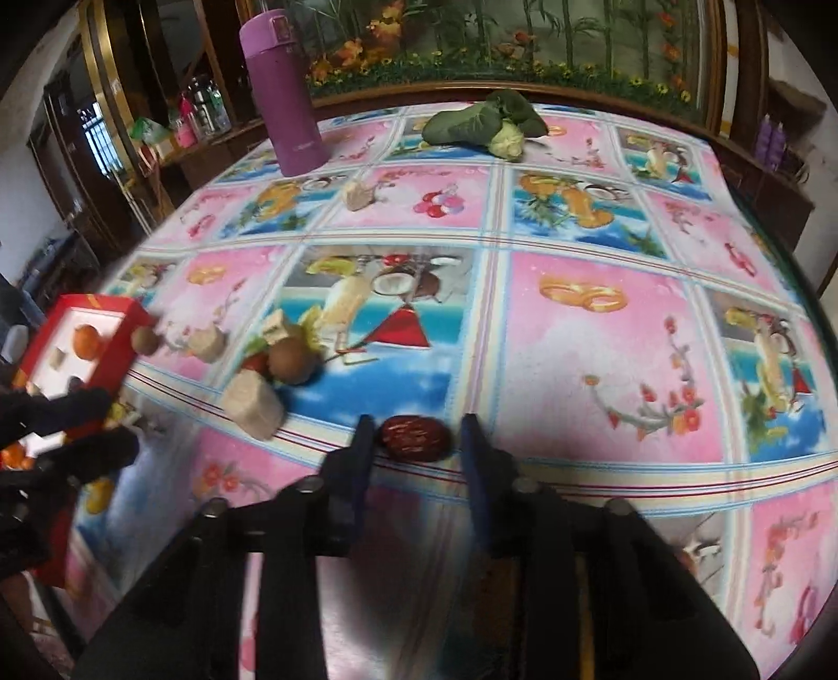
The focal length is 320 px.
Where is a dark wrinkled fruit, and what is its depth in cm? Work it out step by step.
Position in the image: (408, 438)
Endpoints: (415, 415), (415, 461)
Size in pixels = 461 - 415 = 46 px
Actual size ≈ 1.7 cm
Depth = focal length × actual size / size in pixels = 320 × 1.7 / 46 = 11.8 cm
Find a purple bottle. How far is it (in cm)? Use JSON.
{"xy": [304, 149], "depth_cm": 32.0}
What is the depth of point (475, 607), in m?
0.08
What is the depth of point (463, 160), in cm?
29.8
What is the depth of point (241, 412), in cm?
11.8
